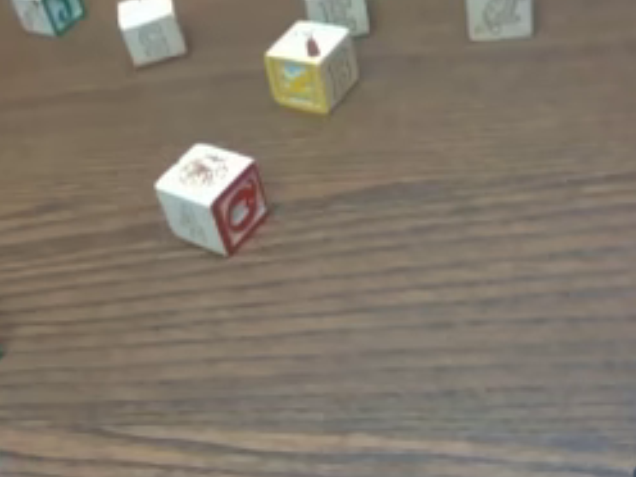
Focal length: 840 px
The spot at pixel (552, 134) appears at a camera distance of 35 centimetres.
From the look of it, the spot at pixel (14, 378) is 31 centimetres from the camera.
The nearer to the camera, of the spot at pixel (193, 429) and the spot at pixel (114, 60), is the spot at pixel (193, 429).
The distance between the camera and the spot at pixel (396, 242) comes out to 32 centimetres.
